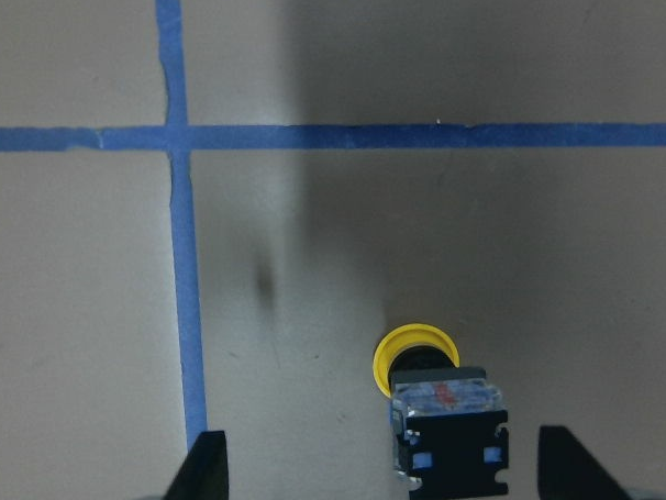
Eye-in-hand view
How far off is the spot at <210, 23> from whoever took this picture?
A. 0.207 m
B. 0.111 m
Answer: A
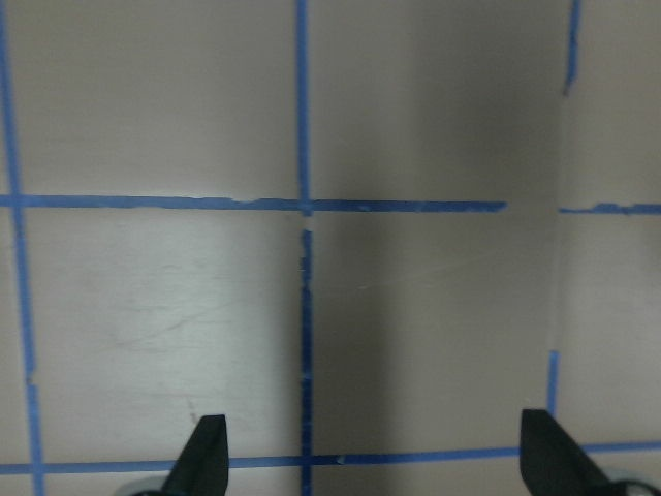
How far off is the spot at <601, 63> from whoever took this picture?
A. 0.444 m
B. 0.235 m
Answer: A
